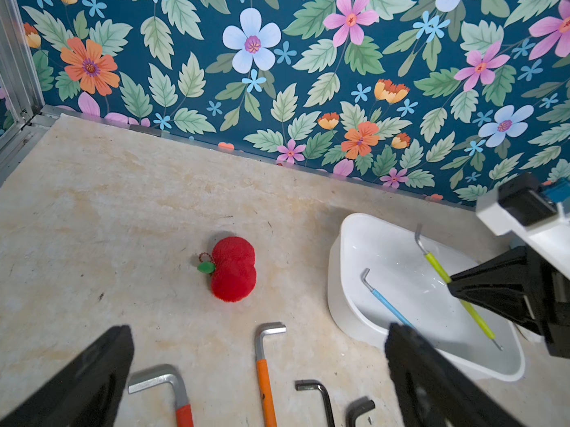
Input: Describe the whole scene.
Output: Several L-shaped hex keys lie along the near side of a pale, mottled work surface, with a soft, fruit-like object further back. On the right, a black gripper holds another hex key over a bin that has one inside. A patterned backdrop stands behind the surface, and the dark fingers of the camera's own gripper show at the bottom.
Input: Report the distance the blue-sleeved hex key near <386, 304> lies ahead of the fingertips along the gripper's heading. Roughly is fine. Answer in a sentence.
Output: Looking down the gripper's axis, the fingertips are behind the blue-sleeved hex key near <386, 304> by 21 cm.
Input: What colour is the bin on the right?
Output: White
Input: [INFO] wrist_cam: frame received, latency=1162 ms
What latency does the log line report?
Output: The log line reports a latency of 1162 ms.
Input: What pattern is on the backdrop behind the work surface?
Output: It has a pattern of colourful flowers and green leaves on a dark blue background.
